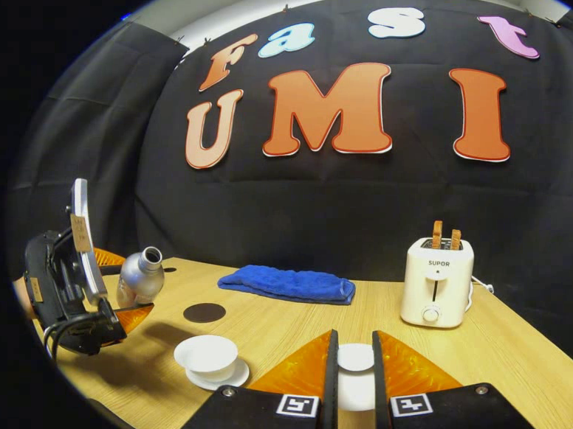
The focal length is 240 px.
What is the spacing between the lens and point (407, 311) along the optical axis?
353 millimetres

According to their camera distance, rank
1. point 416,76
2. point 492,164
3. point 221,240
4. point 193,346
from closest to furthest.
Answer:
point 193,346 < point 492,164 < point 416,76 < point 221,240

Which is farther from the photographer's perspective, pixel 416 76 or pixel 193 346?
pixel 416 76

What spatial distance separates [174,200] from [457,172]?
3.337 feet

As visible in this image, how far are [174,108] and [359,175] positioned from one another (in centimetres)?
100.0

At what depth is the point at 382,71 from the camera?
19.54 inches

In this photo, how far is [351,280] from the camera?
639 mm

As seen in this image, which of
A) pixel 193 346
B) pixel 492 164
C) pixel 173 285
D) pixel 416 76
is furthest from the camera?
pixel 173 285

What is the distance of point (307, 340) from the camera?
352mm

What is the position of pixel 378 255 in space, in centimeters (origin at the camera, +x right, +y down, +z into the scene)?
(24.1, 12.4, 58.3)

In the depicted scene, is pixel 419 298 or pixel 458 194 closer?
pixel 419 298

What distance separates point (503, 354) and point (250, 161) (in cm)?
82.8

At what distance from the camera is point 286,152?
26.58 inches

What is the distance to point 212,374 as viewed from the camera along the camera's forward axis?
20.3cm

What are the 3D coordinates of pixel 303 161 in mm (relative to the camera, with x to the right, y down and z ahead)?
(42, -168, 653)

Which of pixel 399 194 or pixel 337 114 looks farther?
pixel 337 114

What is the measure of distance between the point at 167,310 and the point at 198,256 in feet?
1.425

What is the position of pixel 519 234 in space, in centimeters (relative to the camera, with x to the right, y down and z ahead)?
(54.7, 4.6, 35.8)

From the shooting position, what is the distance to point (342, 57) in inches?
22.16

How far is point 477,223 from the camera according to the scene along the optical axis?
427 millimetres

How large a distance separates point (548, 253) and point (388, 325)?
478 mm

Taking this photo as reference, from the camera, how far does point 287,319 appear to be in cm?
44.0

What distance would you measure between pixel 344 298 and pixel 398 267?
19.3cm
